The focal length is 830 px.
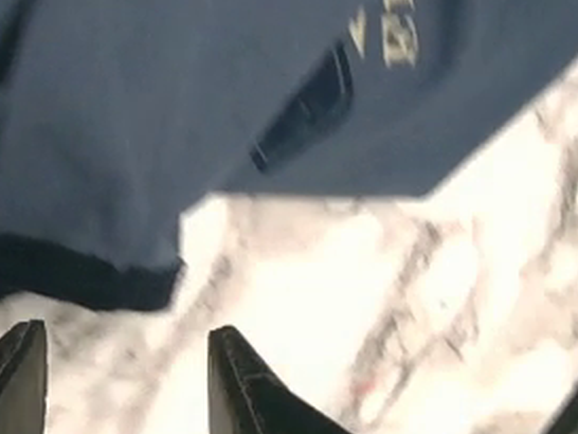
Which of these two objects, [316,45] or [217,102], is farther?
[316,45]

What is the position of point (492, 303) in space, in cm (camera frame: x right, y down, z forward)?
(8.4, 3.7, 36.7)

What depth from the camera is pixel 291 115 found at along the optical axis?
0.942 feet

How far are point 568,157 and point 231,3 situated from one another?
0.645ft

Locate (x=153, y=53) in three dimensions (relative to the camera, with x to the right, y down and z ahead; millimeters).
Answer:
(-39, -46, 233)

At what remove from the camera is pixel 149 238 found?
24.5cm

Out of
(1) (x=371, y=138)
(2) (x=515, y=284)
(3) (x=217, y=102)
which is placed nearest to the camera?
(3) (x=217, y=102)

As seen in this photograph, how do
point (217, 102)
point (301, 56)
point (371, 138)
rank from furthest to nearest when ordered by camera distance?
point (371, 138) → point (301, 56) → point (217, 102)

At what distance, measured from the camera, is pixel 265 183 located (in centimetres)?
28.9

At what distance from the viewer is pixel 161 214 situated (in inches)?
9.74

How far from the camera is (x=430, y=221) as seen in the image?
1.133ft

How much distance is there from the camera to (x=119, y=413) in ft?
0.90

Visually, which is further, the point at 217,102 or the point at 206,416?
the point at 206,416

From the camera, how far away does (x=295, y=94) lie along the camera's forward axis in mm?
284

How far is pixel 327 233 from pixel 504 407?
4.86 inches

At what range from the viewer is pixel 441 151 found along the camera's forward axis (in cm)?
33.1

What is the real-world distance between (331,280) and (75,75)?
0.14 meters

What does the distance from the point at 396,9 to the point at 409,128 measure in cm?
4.3

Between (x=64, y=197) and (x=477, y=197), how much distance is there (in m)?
0.19

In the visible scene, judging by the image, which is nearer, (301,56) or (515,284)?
(301,56)

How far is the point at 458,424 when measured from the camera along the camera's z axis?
36.1cm

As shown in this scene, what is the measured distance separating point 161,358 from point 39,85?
0.11 metres

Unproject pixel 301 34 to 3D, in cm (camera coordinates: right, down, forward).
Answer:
(0.3, -5.9, 27.5)
